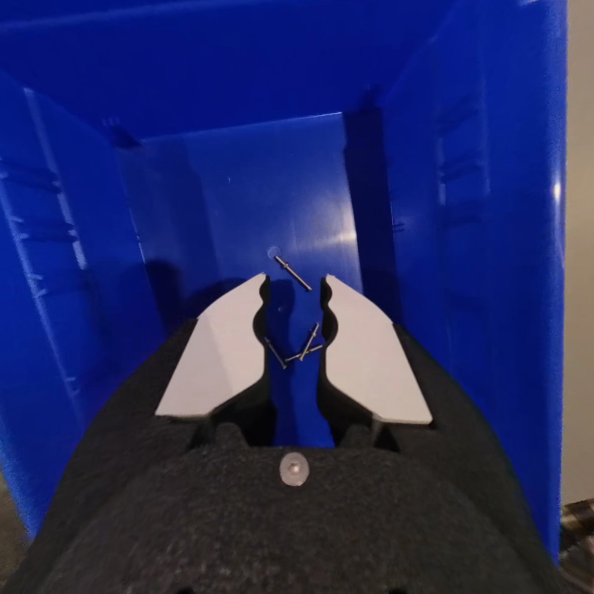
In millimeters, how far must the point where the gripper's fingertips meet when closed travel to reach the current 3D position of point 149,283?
110

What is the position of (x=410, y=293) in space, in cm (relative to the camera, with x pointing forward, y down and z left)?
(18.3, -0.3, -8.3)

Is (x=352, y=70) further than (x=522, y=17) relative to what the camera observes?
Yes

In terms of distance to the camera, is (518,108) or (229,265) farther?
(229,265)

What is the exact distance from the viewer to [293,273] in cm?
18.3

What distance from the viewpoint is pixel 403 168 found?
0.164 metres

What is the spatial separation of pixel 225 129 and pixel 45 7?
0.298 ft

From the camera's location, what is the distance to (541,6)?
0.273 ft

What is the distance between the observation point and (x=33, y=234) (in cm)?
10.5

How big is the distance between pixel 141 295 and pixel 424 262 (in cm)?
18.9

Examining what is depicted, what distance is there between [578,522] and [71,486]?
1.685 ft

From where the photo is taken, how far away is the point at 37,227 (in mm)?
107

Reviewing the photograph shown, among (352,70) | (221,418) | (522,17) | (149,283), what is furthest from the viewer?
(149,283)

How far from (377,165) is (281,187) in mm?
72

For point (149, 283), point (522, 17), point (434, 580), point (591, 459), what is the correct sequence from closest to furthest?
point (434, 580) → point (522, 17) → point (149, 283) → point (591, 459)

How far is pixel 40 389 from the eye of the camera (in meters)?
0.100

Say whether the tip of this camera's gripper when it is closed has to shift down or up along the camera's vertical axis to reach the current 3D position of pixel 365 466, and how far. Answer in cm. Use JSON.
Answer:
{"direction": "down", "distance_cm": 4.4}

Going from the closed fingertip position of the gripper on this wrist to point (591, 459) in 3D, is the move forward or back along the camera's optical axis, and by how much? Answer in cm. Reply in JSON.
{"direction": "forward", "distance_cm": 10.0}

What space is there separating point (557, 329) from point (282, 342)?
0.496ft

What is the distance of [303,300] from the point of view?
191mm

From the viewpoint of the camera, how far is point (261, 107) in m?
0.154

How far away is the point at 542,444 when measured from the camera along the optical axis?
11.2 centimetres

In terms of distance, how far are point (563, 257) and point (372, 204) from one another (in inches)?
4.49

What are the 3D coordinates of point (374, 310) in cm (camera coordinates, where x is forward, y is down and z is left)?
(10.1, 0.6, -3.1)

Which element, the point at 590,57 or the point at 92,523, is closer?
the point at 92,523

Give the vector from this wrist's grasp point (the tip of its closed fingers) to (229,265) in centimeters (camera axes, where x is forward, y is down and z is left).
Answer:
(3.8, -1.3, 4.9)

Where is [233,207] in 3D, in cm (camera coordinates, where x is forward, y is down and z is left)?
(17.6, -6.3, 4.5)
